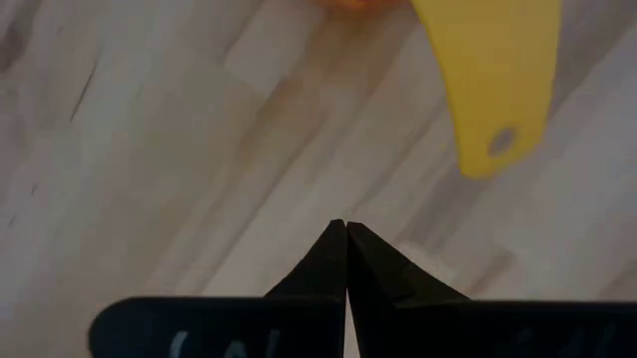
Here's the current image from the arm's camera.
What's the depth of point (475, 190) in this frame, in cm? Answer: Around 16.7 cm
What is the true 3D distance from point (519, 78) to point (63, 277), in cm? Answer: Around 20.2 cm
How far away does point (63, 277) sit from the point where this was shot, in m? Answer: Around 0.151 m
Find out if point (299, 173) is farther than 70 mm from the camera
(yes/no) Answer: Yes
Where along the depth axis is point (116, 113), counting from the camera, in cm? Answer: Around 13.4 cm
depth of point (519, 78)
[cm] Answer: Around 8.9 cm
